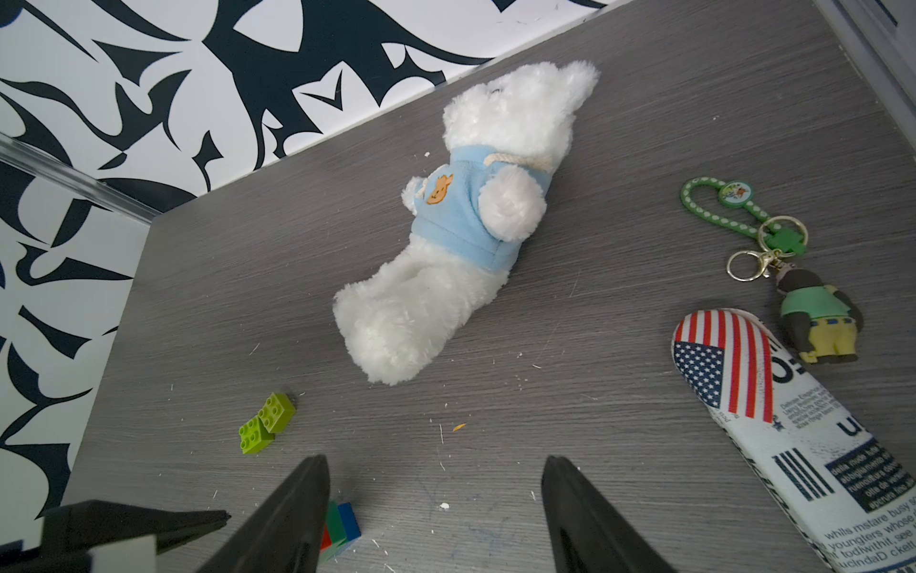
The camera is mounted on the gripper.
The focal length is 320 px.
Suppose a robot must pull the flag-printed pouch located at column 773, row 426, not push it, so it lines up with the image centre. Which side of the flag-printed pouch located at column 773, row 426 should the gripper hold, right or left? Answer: left
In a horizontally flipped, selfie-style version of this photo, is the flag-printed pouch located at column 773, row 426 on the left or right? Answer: left
